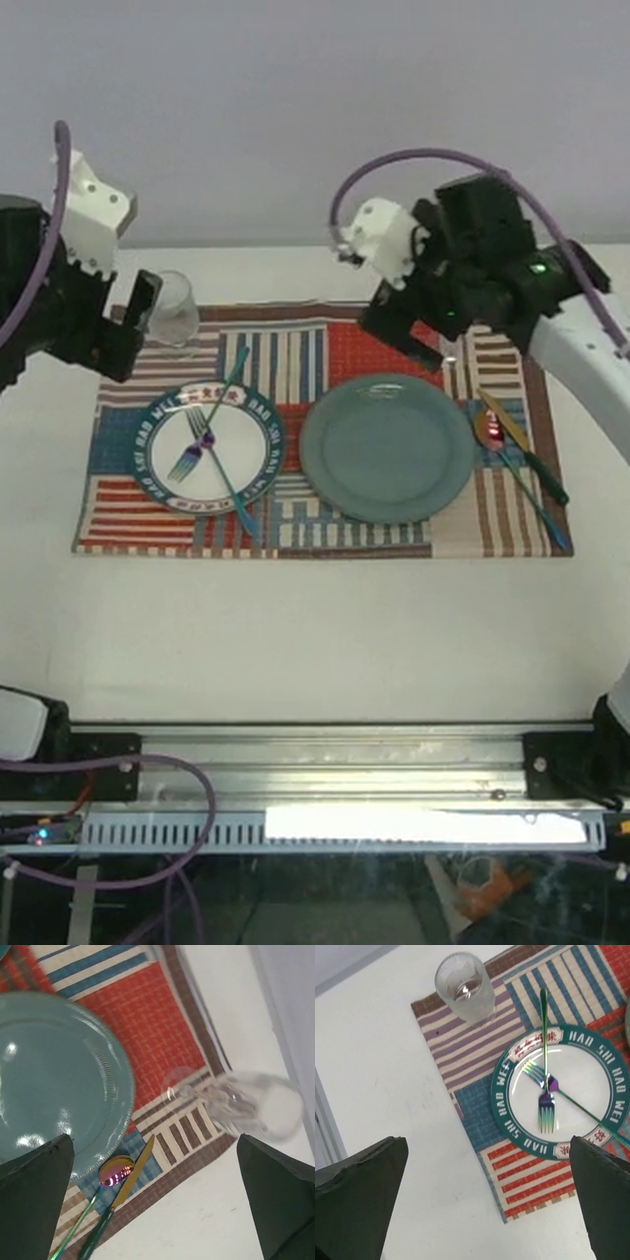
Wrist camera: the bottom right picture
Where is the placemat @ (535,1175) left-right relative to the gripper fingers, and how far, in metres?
Right 0.07 metres.
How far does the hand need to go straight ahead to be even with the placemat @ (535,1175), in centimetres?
11 centimetres.
